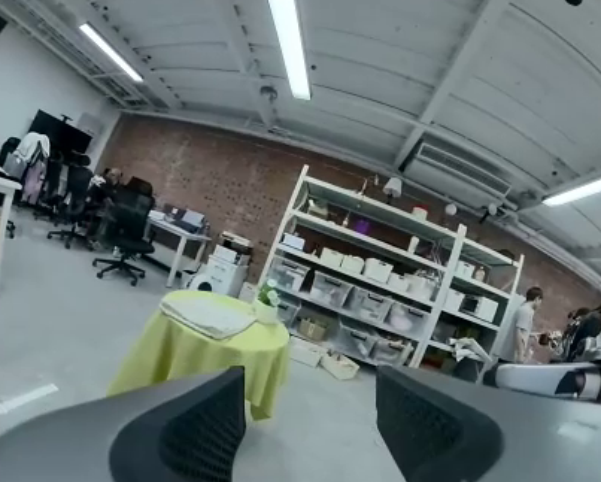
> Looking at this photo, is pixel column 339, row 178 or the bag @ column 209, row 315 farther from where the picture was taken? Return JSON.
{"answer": "pixel column 339, row 178"}
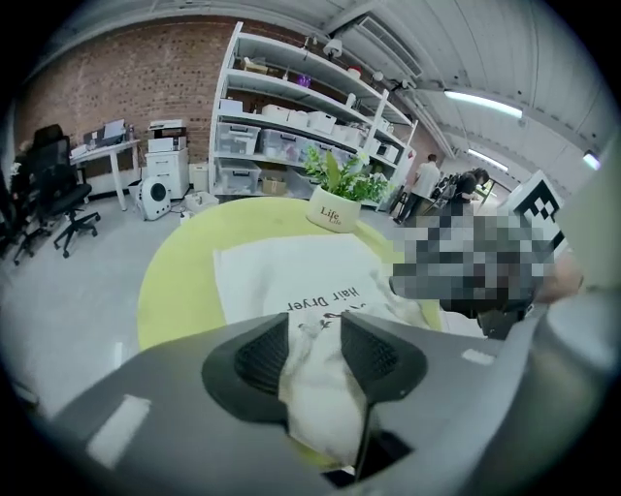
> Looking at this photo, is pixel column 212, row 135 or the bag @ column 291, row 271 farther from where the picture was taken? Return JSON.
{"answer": "pixel column 212, row 135"}
